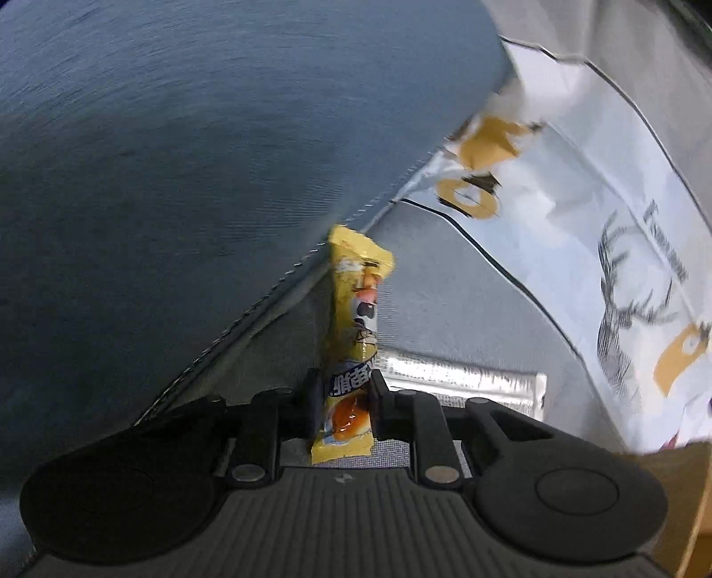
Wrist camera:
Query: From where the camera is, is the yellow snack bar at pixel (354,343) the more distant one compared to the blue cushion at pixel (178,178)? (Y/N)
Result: Y
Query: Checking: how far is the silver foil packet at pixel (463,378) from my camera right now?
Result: about 193mm
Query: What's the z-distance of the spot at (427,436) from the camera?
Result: about 75mm
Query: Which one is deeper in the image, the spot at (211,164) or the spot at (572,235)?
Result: the spot at (572,235)
